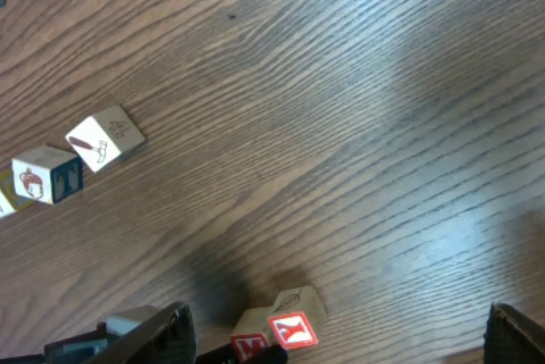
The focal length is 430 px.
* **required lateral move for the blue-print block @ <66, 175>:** Left.
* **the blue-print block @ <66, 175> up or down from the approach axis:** Down.
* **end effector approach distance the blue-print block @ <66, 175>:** 8.2 inches.
